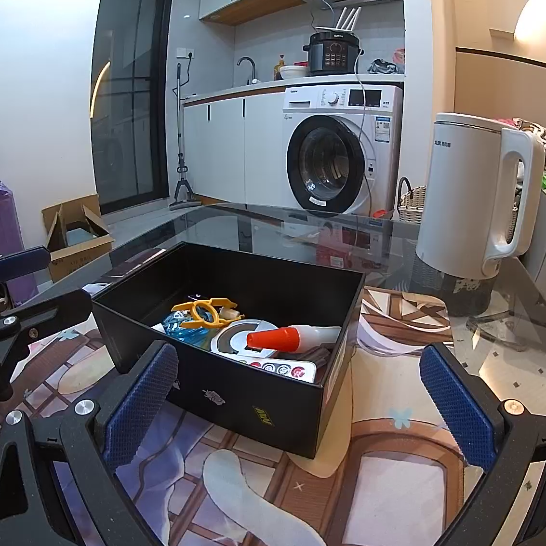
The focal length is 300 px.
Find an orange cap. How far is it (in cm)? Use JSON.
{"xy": [284, 338], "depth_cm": 20.5}
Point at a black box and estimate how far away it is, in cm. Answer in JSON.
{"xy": [284, 412], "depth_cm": 13.7}
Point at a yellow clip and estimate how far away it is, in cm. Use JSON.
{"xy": [211, 303], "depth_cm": 25.3}
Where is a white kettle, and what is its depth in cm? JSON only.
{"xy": [476, 153], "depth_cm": 30.9}
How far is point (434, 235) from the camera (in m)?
0.40
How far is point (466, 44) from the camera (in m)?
1.13
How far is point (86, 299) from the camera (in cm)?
12.5
